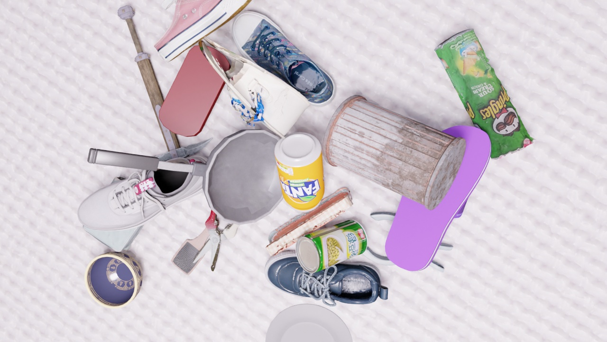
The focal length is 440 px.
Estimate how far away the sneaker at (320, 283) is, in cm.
81.3
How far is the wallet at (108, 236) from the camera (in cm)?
88.0
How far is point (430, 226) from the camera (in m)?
0.730
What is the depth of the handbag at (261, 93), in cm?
72.6
